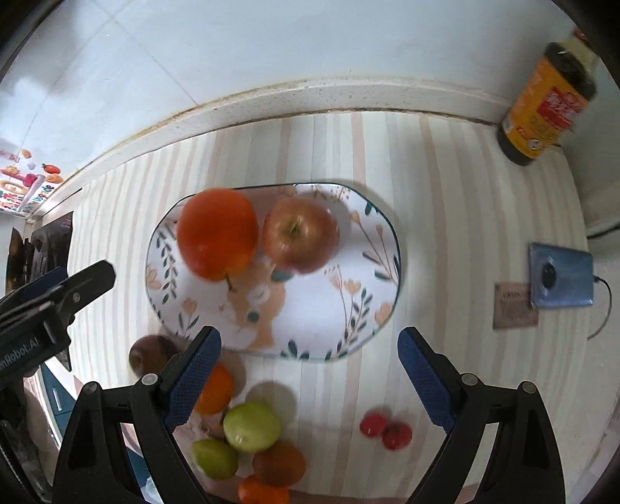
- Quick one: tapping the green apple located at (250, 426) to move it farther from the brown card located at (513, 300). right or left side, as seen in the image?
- Right
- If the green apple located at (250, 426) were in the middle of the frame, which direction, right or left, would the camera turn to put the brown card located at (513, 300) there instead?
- Right
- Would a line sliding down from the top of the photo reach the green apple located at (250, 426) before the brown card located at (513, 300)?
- No
